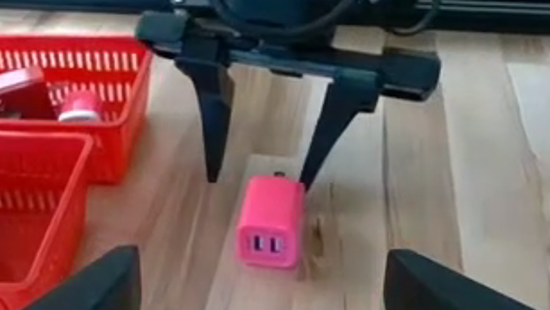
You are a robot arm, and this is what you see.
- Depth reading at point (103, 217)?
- roughly 35.4 cm
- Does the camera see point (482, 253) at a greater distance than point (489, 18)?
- no
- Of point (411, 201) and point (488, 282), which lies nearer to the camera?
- point (488, 282)
